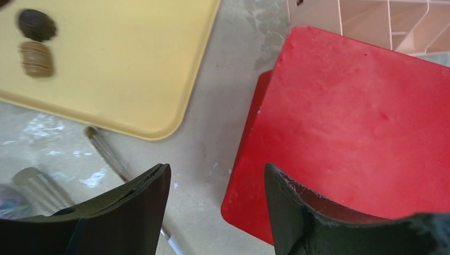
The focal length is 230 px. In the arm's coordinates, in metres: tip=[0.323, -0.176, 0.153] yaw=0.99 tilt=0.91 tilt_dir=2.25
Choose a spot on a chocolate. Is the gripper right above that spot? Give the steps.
Chocolate: pixel (36, 24)
Spot straight below the gripper: (180, 151)
Error right in the image ~ -0.135 m
Error up in the image ~ 0.122 m
Image right, in the arm's axes = (cos(yaw), sin(yaw)) = (cos(0.99), sin(0.99)) = (0.549, 0.836)
Image up, in the arm's axes = (-sin(yaw), cos(yaw)) = (-0.836, 0.549)
Move = error right * image right + error up * image up = -0.135 * (0.549, 0.836) + 0.122 * (-0.836, 0.549) = (-0.176, -0.046) m
Goal = tip + move = (0.323, -0.176) + (-0.176, -0.046) = (0.147, -0.222) m
Distance to move = sqrt((-0.176)**2 + (-0.046)**2) = 0.182 m
Lined up (within 0.02 m)? 0.182 >= 0.02, so no
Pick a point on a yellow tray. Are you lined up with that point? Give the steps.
Yellow tray: pixel (127, 46)
Spot straight below the gripper: (180, 151)
Error right in the image ~ -0.060 m
Error up in the image ~ 0.117 m
Image right, in the arm's axes = (cos(yaw), sin(yaw)) = (cos(0.99), sin(0.99)) = (0.549, 0.836)
Image up, in the arm's axes = (-sin(yaw), cos(yaw)) = (-0.836, 0.549)
Move = error right * image right + error up * image up = -0.060 * (0.549, 0.836) + 0.117 * (-0.836, 0.549) = (-0.131, 0.014) m
Goal = tip + move = (0.323, -0.176) + (-0.131, 0.014) = (0.192, -0.162) m
Distance to move = sqrt((-0.131)**2 + 0.014**2) = 0.132 m
Lined up (within 0.02 m)? 0.132 >= 0.02, so no
